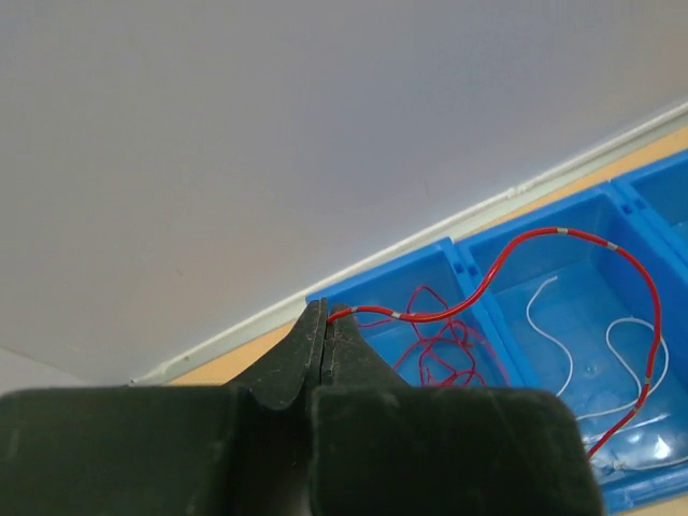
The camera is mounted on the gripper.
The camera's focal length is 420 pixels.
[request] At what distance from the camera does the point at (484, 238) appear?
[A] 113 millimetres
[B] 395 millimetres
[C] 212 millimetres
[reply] B
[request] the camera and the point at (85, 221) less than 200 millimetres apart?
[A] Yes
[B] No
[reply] B
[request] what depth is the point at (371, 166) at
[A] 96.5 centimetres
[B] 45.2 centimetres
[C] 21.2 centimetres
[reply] B
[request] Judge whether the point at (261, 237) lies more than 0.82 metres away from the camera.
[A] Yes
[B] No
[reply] B
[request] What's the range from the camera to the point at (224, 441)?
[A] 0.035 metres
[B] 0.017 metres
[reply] A
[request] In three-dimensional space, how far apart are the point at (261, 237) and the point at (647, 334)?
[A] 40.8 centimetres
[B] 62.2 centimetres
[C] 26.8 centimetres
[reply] A
